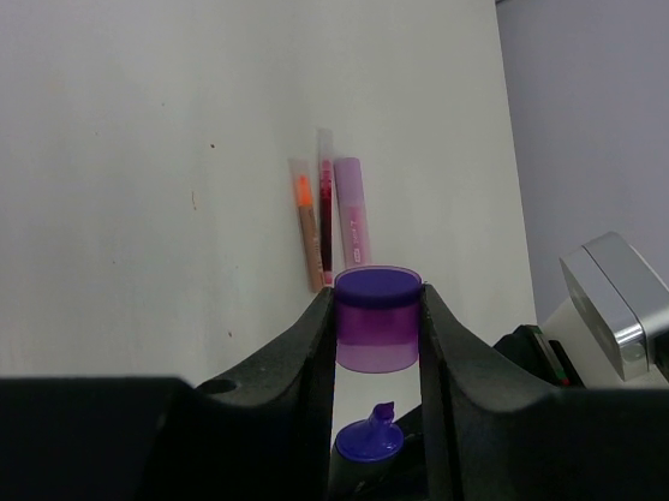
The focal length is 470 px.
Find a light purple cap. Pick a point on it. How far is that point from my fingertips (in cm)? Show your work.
Where the fingertips would meet: at (376, 296), depth ≈ 14.9 cm
Light purple cap: at (377, 321), depth ≈ 13.5 cm
Forward = object depth - fingertip depth = 13.5 - 14.9 = -1.4 cm
Right of the fingertips ≈ 0.1 cm
Down from the fingertips ≈ 0.5 cm
Total distance = √(forward² + right² + down²) = √((-1.4)² + 0.1² + 0.5²) = 1.5 cm
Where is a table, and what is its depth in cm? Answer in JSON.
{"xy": [136, 127], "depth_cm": 30.2}
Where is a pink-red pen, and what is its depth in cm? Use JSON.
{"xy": [324, 204], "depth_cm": 41.8}
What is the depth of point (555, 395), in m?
0.035
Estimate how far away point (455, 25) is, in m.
0.674
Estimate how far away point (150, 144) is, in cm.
30.9
